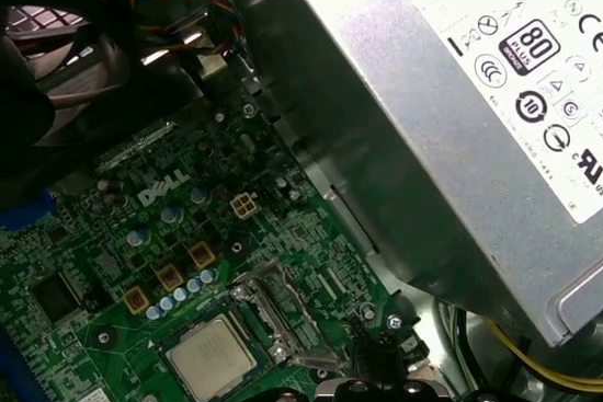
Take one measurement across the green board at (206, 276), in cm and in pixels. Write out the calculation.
True size ≈ 15.8 cm
Endpoints: (38, 381), (323, 203)
Apparent size = √((323 − 38)² + (381 − 203)²) = 336 px
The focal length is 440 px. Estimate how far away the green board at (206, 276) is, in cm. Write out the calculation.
Depth = focal length × true size ÷ apparent size = 440 × 15.8 ÷ 336 = 20.7 cm
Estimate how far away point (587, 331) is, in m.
0.24
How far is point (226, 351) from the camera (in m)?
0.21
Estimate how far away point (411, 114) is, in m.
0.09
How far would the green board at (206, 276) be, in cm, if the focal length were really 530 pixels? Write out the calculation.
Depth = focal length × true size ÷ apparent size = 530 × 15.8 ÷ 336 = 24.9 cm
